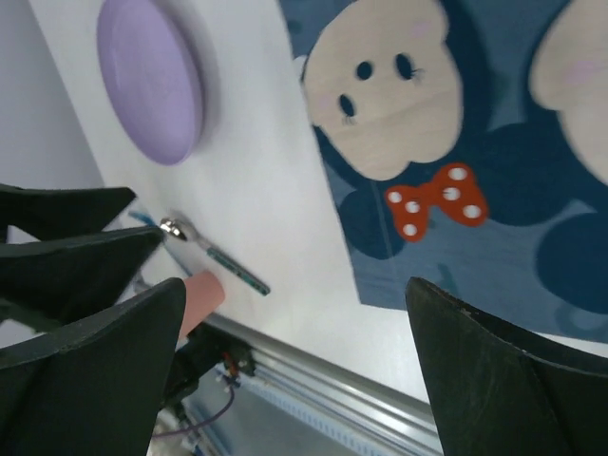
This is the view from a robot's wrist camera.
Straight-line distance, gripper fingertips to the purple plate located at (x=148, y=70)?
(a) 25.9 cm
(b) 43.2 cm
Answer:
b
